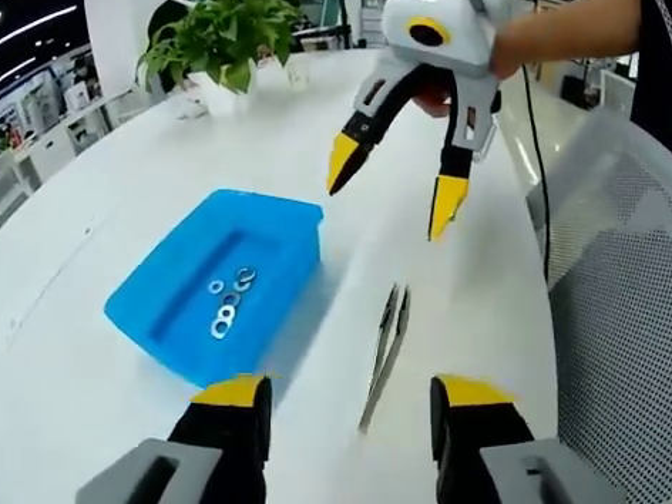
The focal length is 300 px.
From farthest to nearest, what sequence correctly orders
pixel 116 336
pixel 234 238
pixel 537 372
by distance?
1. pixel 234 238
2. pixel 116 336
3. pixel 537 372

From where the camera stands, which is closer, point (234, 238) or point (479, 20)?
point (479, 20)

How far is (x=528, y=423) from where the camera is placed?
0.485 ft

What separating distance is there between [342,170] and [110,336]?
26.6 centimetres

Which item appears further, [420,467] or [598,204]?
[598,204]

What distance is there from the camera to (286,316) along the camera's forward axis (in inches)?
9.20

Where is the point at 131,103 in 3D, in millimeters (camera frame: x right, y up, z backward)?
(-1905, 1345, -2050)

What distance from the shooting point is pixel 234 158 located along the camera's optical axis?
0.45 meters

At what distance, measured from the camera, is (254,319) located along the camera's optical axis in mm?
190

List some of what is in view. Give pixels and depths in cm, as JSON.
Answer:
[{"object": "tweezers", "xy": [385, 345], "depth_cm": 20.9}, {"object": "container", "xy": [157, 308], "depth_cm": 22.9}]

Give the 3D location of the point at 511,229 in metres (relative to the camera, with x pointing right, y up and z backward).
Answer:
(0.188, 0.023, -0.283)

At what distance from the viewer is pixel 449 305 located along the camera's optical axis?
0.746ft

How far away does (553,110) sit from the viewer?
2.78 meters

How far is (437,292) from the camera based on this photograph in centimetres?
23.8

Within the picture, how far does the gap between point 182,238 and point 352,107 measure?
486 mm

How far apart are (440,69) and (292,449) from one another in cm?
28.3

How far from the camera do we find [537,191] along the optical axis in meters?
0.31

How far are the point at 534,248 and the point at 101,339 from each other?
442 mm
